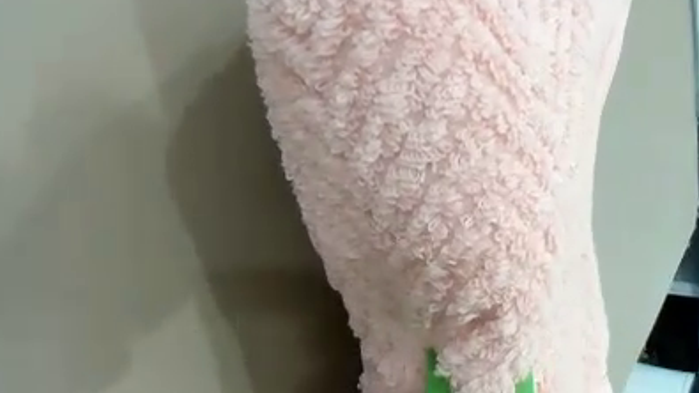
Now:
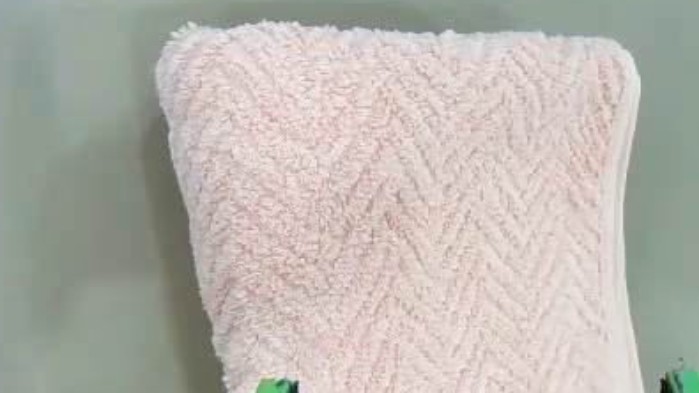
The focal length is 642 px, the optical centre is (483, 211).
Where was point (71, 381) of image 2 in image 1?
out of view
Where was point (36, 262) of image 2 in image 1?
out of view
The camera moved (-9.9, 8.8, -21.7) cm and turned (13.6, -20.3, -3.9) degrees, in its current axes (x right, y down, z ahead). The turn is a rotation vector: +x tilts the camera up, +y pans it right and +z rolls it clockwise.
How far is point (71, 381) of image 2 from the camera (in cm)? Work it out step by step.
Match in image 1: out of view, so can't triangulate
Depth by eye ≈ 18.5 cm
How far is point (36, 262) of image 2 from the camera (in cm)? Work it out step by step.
Match in image 1: out of view, so can't triangulate
Depth by eye ≈ 17.9 cm
